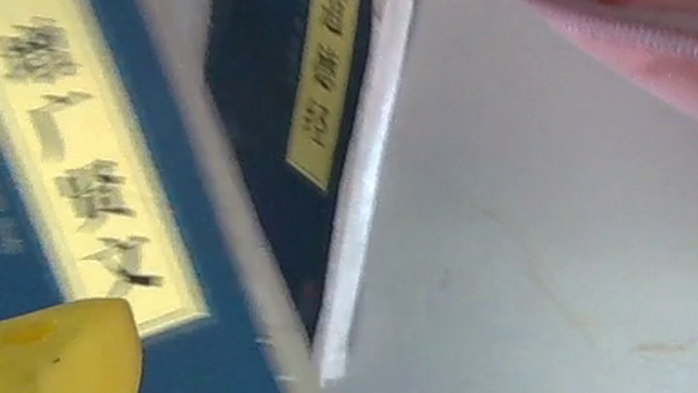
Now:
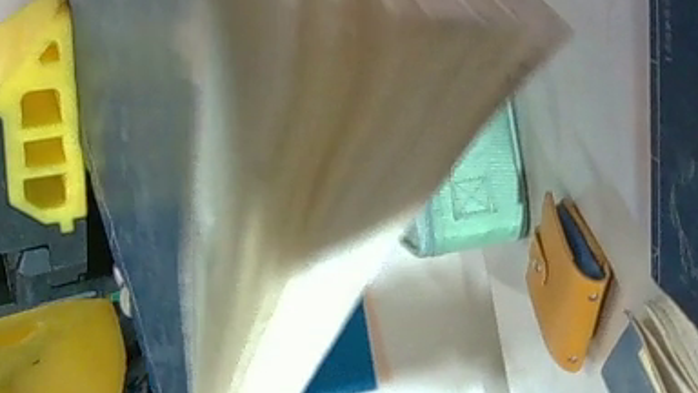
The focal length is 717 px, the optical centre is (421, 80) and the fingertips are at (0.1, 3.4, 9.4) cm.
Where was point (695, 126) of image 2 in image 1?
[242, 88]
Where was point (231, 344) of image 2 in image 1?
out of view
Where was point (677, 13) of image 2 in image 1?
out of view
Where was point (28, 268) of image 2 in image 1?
out of view
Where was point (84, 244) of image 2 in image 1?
out of view
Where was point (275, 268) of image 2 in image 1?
out of view
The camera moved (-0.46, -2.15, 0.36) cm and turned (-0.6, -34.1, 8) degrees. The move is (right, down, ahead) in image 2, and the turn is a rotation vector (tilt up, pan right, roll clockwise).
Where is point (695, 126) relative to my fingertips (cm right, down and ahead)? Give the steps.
In image 1: (242, 88)
Lens distortion: small
Corrected for the turn = (242, 88) rotated by (0.6, 34.1, -8) degrees = (684, 75)
Parallax in y = 75 - 126 = -51 px
Pixels from centre = 75 - 80 = -5 px
Depth = (focal length * move down - pixels from centre * move ahead) / parallax = (717 * (-2.15) - (-5) * 0.36) / (-51) = (-1541.55 - (-1.8)) / (-51) = -1539.75 / (-51) = 30.2 cm
Right of the camera = (x - centre x) * depth / focal length = (695 - 421) * 30.2 / 717 = 11.5 cm
Down from the camera = (y - centre y) * depth / focal length = (126 - 80) * 30.2 / 717 = 1.9 cm
From the fingertips = (right, down, depth) - fingertips = (11.5, 1.9, 30.2) - (0.1, 3.4, 9.4) = (11.4, -1.5, 20.8) cm
Between the fingers? no
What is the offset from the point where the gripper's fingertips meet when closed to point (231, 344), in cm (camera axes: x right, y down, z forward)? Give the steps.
In image 1: out of view, so can't triangulate
Depth by eye: about 10.1 cm
Right of the camera = (x - centre x) * depth / focal length = (231 - 421) * 10.1 / 717 = -2.7 cm
Down from the camera = (y - centre y) * depth / focal length = (344 - 80) * 10.1 / 717 = 3.7 cm
From the fingertips = (right, down, depth) - fingertips = (-2.7, 3.7, 10.1) - (0.1, 3.4, 9.4) = (-2.8, 0.3, 0.7) cm
Between the fingers? maybe
